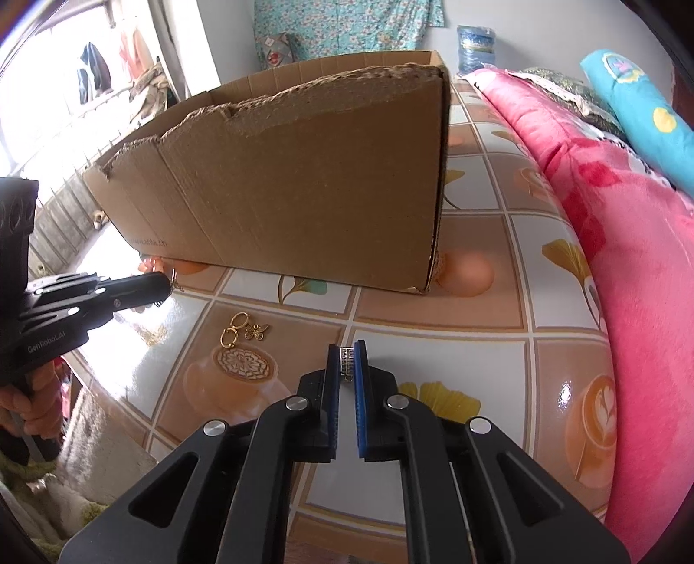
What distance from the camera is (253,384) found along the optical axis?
0.127m

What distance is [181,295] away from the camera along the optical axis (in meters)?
0.175

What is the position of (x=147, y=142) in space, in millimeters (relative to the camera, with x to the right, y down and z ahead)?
(-104, -76, 97)

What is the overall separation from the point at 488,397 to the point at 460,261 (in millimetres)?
83

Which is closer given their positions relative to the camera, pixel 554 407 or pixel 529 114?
pixel 554 407

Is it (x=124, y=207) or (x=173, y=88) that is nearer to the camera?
(x=124, y=207)

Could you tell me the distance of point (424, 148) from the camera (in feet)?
0.255

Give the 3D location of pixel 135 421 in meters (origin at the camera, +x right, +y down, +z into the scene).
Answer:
(-0.134, 0.086, 0.116)

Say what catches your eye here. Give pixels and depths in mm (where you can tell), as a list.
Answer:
- box (304,195): 109 mm
- desk (434,330): 129 mm
- tiny silver clip (346,359)

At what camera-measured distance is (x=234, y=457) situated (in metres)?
0.064

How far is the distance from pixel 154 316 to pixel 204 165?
0.421 ft

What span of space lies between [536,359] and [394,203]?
0.330ft

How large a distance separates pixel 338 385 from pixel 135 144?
0.536ft

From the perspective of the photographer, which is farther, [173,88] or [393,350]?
[173,88]

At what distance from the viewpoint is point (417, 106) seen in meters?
0.066

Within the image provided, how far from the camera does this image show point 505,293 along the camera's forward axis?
0.129 m

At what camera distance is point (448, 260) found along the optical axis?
6.05 inches

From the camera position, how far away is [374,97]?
67 millimetres
